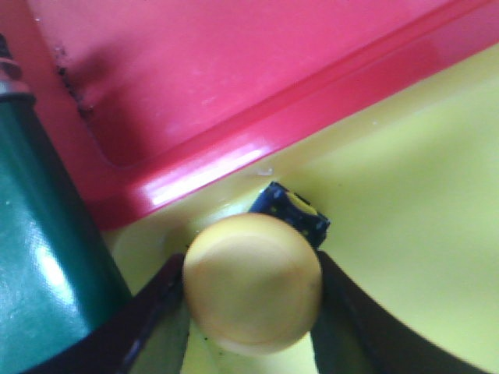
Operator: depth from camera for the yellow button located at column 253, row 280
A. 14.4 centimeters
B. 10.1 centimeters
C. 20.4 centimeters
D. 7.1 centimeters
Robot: B
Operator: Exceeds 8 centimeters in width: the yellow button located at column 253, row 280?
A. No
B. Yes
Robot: A
